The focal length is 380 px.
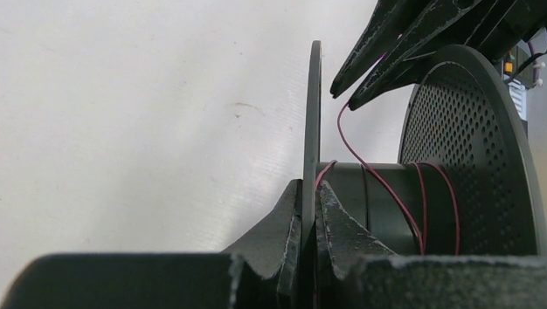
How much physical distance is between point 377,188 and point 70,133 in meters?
0.328

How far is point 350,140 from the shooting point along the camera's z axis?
17.24 inches

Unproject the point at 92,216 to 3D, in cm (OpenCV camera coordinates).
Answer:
(-16.1, 5.5, 36.0)

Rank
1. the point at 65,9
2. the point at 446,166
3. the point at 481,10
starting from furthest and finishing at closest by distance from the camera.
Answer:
the point at 65,9 > the point at 481,10 > the point at 446,166

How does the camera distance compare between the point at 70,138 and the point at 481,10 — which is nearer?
the point at 481,10

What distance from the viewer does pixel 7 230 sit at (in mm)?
345

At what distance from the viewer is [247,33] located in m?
0.474

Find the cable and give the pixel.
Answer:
(389, 188)

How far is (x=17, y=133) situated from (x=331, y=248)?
389 mm

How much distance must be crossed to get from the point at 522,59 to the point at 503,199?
519 millimetres

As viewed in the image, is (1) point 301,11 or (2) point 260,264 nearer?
(2) point 260,264

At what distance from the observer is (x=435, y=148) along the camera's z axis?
17.8 centimetres

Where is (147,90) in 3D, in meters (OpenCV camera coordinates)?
(-0.133, -0.069, 0.420)

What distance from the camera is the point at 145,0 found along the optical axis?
1.529 feet

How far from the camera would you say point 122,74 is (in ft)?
1.383

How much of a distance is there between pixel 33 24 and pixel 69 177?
0.182 metres

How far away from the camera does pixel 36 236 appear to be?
0.347 m

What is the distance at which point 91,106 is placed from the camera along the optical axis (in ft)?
1.318
